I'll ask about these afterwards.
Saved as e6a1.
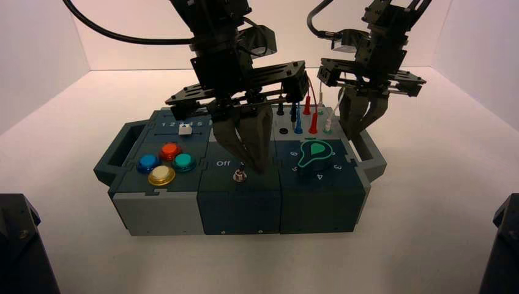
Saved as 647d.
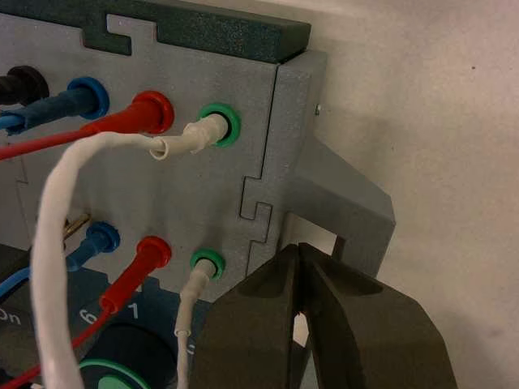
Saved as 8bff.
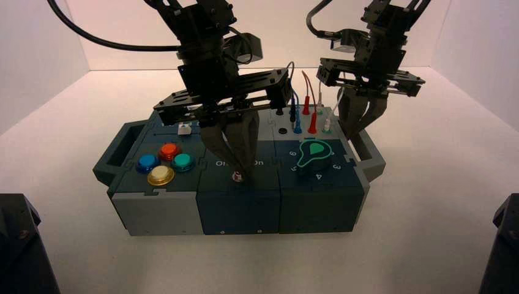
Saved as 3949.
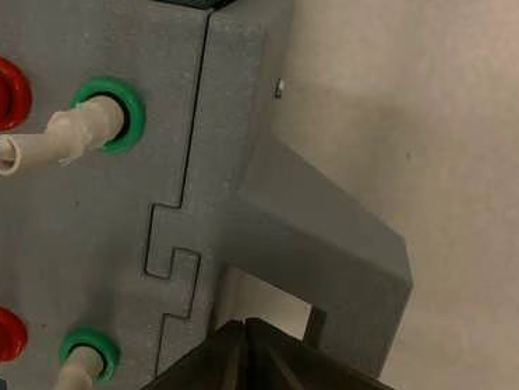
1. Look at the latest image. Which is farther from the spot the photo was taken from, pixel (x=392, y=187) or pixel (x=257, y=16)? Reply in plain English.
From the camera's viewpoint, the farther of pixel (x=392, y=187) and pixel (x=257, y=16) is pixel (x=392, y=187).
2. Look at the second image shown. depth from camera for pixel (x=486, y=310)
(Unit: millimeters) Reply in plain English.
Pixel (x=486, y=310) is at a depth of 145 mm.
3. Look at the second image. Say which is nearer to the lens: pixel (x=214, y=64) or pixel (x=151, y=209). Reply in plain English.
Of pixel (x=214, y=64) and pixel (x=151, y=209), the one in front from the camera's view is pixel (x=214, y=64).
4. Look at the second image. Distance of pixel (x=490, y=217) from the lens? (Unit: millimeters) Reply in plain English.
The photo places pixel (x=490, y=217) at a depth of 129 mm.
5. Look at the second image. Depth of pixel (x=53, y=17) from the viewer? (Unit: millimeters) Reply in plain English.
The photo places pixel (x=53, y=17) at a depth of 102 mm.
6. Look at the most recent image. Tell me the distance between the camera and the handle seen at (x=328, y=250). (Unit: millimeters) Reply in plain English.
The photo places the handle seen at (x=328, y=250) at a depth of 106 mm.
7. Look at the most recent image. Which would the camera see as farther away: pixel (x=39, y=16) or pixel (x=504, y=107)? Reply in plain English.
Between pixel (x=39, y=16) and pixel (x=504, y=107), the more distant from the lens is pixel (x=504, y=107).
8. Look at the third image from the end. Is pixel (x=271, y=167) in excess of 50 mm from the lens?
Yes.
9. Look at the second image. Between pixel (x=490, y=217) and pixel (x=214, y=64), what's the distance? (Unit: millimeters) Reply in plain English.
The 3D distance between pixel (x=490, y=217) and pixel (x=214, y=64) comes to 117 mm.
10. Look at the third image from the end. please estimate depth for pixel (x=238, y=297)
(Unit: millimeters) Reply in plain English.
The distance from the camera to pixel (x=238, y=297) comes out to 87 mm.
